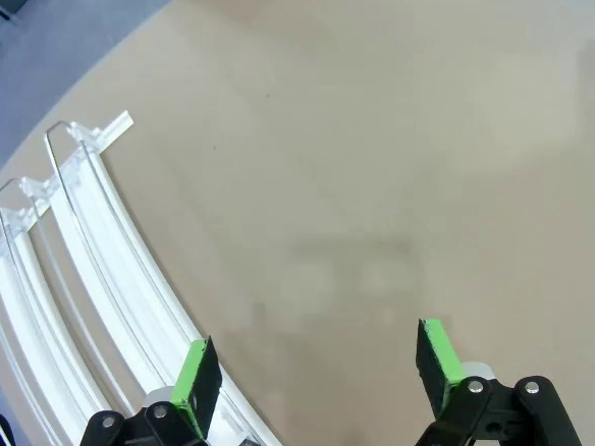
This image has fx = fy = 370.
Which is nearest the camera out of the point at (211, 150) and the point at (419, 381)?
point at (419, 381)
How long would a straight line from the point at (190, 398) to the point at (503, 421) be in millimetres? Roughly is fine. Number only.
91
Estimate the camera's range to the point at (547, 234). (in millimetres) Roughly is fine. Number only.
220
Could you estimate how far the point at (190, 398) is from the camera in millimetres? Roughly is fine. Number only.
99
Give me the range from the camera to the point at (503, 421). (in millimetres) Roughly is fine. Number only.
79
